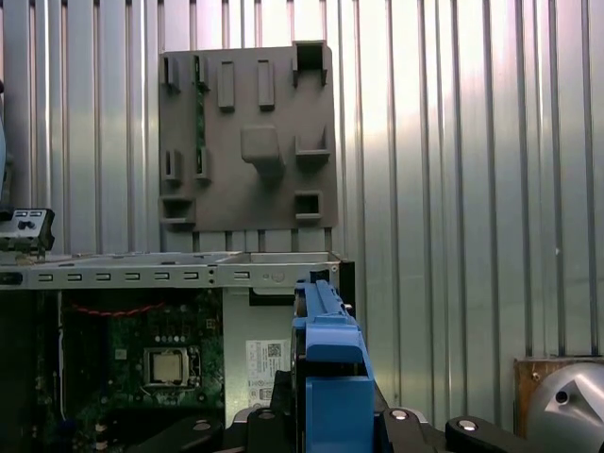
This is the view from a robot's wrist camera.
the spot at pixel [572, 321] distance from viewpoint: 17.5 in
estimated depth of the spot at pixel [450, 31]: 17.7 in
viewer distance to the spot at pixel [187, 81]: 17.3 in
the spot at pixel [79, 436] depth from viewpoint: 16.7 in
distance from camera to the spot at pixel [555, 330]: 17.4 in
